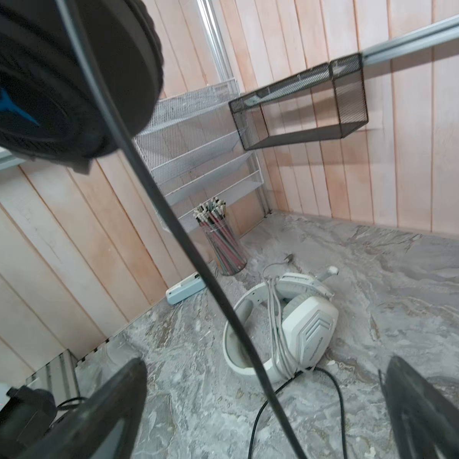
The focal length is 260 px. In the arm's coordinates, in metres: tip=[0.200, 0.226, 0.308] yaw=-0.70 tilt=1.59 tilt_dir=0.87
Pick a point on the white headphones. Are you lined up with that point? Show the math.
White headphones: at (296, 330)
Spot straight below the gripper: below the picture
Error right in the picture ≈ -0.015 m
Error up in the picture ≈ 0.207 m
Picture right, in the arm's axes = (cos(yaw), sin(yaw)) = (cos(-0.70), sin(-0.70)) = (0.765, -0.644)
Picture up, in the arm's axes = (-sin(yaw), cos(yaw)) = (0.644, 0.765)
Move = error right × picture right + error up × picture up = -0.015 × (0.765, -0.644) + 0.207 × (0.644, 0.765) = (0.122, 0.168) m
Target = tip + move = (0.200, 0.226) + (0.122, 0.168) = (0.322, 0.394) m
Length of the move = √(0.122² + 0.168²) = 0.208 m
Lined up (within 0.02 m)? 0.208 ≥ 0.02, so no
